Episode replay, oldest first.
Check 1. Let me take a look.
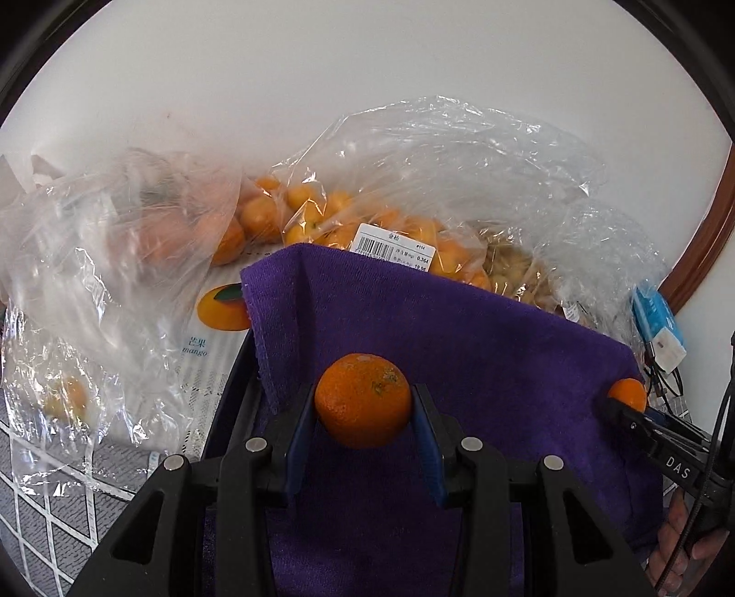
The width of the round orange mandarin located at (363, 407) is 1.5 inches.
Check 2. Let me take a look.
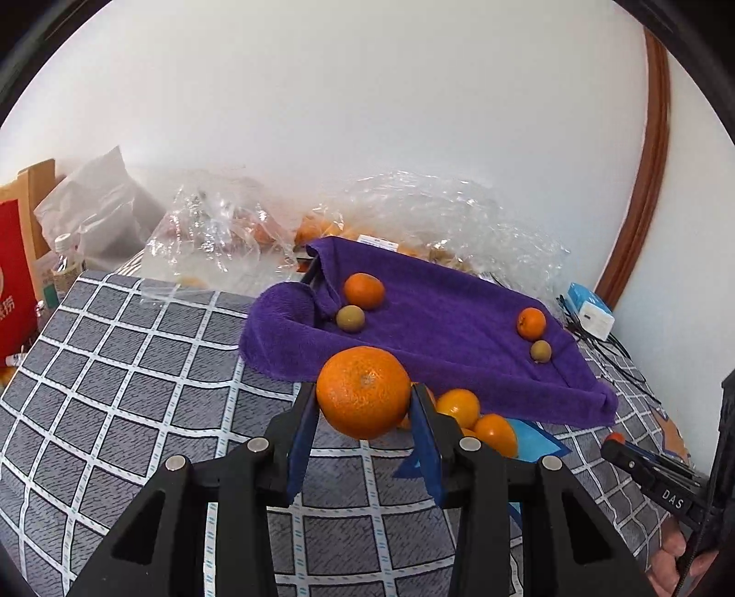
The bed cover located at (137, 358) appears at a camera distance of 6.2 inches.
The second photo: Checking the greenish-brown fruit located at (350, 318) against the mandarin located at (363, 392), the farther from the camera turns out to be the greenish-brown fruit.
